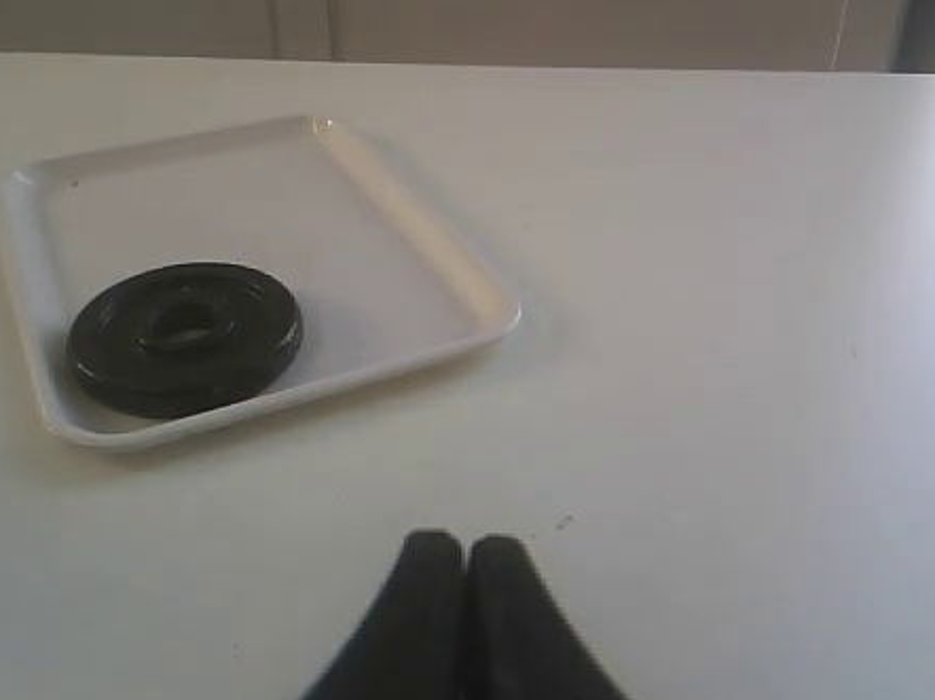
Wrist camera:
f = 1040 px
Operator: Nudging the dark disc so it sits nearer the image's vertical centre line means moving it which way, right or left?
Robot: right
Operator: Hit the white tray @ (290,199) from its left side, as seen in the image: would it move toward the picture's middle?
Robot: yes
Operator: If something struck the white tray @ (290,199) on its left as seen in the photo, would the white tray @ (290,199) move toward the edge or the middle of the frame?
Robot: the middle
